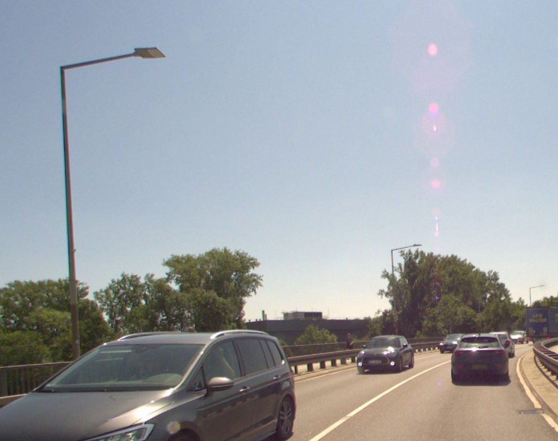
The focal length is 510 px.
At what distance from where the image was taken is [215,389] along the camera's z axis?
19.0ft

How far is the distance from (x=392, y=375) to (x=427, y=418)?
9527mm

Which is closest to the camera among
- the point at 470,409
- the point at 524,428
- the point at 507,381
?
the point at 524,428

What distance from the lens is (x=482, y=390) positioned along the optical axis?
449 inches

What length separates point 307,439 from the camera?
7.17m

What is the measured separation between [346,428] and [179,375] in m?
2.64

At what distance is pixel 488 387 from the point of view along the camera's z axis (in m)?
12.1

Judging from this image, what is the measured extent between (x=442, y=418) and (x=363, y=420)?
4.59 feet

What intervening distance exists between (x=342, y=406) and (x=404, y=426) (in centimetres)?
278

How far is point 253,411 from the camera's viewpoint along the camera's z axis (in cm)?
632

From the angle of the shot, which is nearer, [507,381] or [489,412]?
[489,412]

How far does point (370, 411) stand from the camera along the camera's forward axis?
9223mm

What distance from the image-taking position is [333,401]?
11.2 metres

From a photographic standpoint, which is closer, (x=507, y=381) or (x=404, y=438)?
(x=404, y=438)

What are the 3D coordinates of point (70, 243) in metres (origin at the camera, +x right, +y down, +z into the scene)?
(-4.97, 0.73, 15.07)

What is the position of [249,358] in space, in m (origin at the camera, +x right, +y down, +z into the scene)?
(-0.47, 2.08, 8.06)

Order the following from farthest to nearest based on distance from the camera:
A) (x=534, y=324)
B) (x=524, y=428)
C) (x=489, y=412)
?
(x=534, y=324) > (x=489, y=412) > (x=524, y=428)

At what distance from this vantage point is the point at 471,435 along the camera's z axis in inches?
257

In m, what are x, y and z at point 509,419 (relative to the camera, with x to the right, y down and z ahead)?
(3.74, 3.21, 7.47)

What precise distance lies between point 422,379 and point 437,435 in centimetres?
894

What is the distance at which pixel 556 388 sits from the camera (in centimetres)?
1001

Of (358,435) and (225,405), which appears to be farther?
(358,435)

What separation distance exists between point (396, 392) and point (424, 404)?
199 cm
